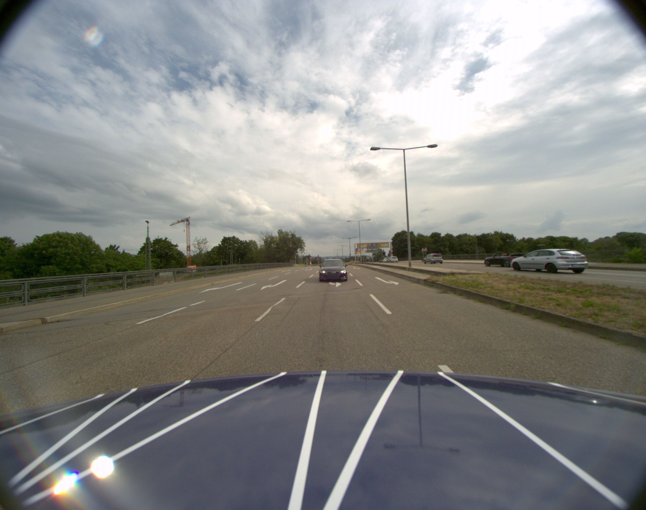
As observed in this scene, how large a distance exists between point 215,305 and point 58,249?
2817 inches

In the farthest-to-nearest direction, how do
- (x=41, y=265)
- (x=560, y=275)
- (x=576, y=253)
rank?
(x=41, y=265)
(x=560, y=275)
(x=576, y=253)

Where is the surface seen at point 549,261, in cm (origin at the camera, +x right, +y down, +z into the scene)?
(1323, 25, 1331)

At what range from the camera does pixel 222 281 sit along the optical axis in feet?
58.2

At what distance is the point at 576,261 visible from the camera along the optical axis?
39.2 ft

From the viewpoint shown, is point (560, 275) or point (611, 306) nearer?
point (611, 306)

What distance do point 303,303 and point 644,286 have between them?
13291 millimetres

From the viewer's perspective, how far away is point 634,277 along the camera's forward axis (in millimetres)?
12369

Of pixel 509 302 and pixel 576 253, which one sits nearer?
pixel 509 302

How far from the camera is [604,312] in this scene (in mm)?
5065

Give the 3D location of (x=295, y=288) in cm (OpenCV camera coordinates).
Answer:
(-153, 168, 1223)

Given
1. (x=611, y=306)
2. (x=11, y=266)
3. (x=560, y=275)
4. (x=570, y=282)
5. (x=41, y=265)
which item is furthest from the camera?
(x=41, y=265)

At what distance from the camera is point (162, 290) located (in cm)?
1301

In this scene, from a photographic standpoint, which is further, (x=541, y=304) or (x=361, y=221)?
(x=361, y=221)

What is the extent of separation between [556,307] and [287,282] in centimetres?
1295

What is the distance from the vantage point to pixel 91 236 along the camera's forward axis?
2268 inches

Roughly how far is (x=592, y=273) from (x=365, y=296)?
12.4m

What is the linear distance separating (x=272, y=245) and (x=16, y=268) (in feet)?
185

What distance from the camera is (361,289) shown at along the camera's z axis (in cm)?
1190

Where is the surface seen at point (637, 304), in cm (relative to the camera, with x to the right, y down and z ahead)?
(734, 110, 532)

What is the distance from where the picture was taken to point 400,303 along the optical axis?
8.08m

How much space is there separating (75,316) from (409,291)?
1263cm

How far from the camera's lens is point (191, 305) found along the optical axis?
351 inches
